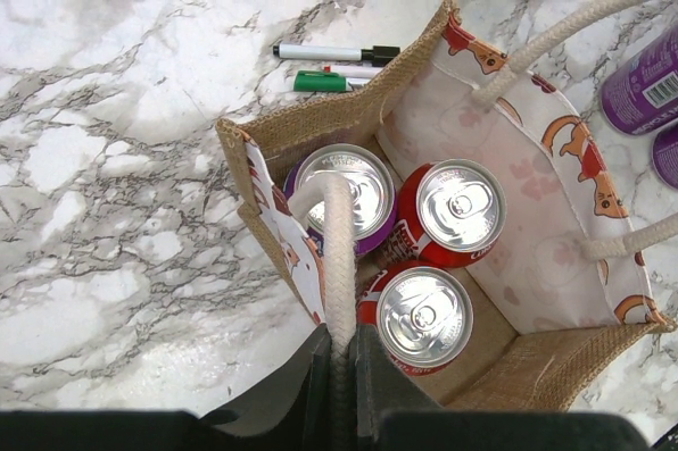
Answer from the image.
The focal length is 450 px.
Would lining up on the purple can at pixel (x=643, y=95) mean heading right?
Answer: yes
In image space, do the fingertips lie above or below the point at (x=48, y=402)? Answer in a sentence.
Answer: The fingertips appear above the point at (x=48, y=402) in the shot.
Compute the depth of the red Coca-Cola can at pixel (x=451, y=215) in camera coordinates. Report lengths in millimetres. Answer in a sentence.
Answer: The camera sees the red Coca-Cola can at pixel (x=451, y=215) at a depth of 246 millimetres.
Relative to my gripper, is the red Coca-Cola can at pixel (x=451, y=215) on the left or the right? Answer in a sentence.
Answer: Aligning the TCP with the red Coca-Cola can at pixel (x=451, y=215) requires a shift to the right.
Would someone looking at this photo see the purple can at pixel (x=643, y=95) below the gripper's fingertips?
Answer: No.
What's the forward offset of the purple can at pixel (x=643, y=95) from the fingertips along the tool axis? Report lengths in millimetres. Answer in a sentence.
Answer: The along-axis distance from the fingertips to the purple can at pixel (x=643, y=95) works out to 265 millimetres.
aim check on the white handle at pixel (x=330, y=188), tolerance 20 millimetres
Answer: no
